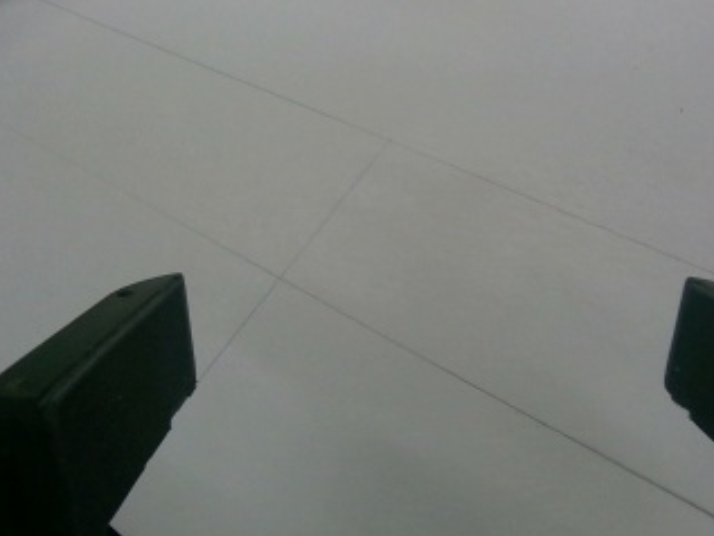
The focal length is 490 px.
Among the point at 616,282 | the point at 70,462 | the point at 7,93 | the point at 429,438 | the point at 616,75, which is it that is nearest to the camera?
the point at 70,462

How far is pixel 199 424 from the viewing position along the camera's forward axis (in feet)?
0.626

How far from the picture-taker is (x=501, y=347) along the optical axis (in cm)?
19.2

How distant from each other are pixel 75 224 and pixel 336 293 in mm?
137

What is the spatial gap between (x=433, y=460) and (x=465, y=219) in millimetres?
106

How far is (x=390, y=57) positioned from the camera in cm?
28.3

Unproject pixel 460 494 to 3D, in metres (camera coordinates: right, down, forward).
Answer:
(0.036, 0.079, 0.169)

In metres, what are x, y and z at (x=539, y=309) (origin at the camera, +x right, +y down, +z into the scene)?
(0.075, 0.017, 0.198)

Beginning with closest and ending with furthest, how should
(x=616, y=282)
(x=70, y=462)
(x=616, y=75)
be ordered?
1. (x=70, y=462)
2. (x=616, y=282)
3. (x=616, y=75)

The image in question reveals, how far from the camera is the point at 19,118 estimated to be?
0.945 ft

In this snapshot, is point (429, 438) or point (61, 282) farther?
point (61, 282)

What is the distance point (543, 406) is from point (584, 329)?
0.037 metres

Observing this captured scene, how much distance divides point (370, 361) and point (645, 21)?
259 millimetres

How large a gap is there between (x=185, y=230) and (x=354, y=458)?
132 mm

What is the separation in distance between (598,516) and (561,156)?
159mm

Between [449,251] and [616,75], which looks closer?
[449,251]

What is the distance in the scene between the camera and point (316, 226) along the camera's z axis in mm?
230

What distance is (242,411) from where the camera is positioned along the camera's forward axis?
19.1 centimetres

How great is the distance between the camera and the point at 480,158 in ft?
0.787

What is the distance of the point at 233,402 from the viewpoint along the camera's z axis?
194 millimetres

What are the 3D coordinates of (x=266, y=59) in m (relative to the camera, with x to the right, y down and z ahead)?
(-0.053, -0.124, 0.293)

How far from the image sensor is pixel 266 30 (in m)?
0.306
